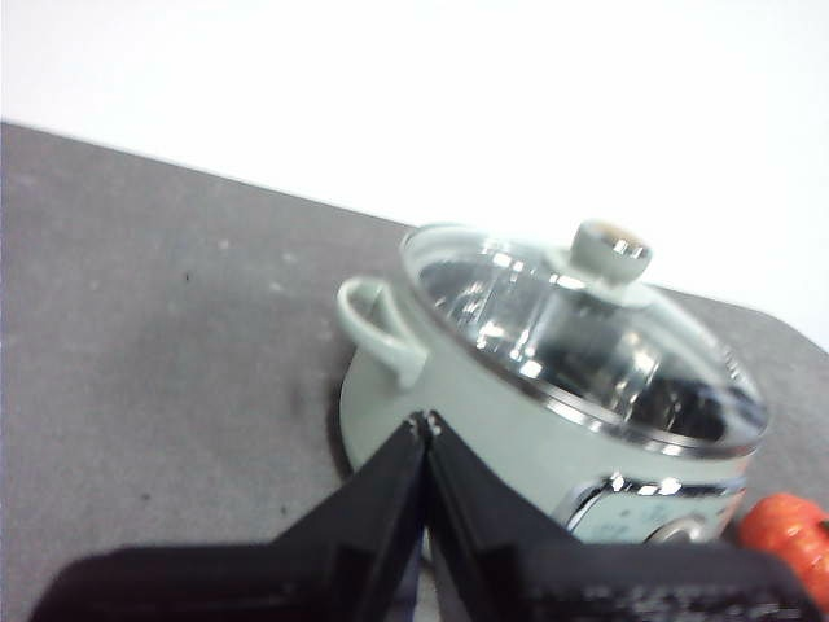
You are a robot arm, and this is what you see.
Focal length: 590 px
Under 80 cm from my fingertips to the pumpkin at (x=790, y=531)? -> yes
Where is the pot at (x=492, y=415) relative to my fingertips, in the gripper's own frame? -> right 33 mm, down 72 mm, forward 129 mm
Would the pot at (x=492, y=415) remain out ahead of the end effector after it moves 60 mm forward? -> yes
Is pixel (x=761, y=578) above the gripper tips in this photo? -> no
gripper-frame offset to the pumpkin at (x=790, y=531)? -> right 258 mm, down 218 mm, forward 219 mm
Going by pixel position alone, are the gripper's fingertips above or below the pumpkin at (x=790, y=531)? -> above
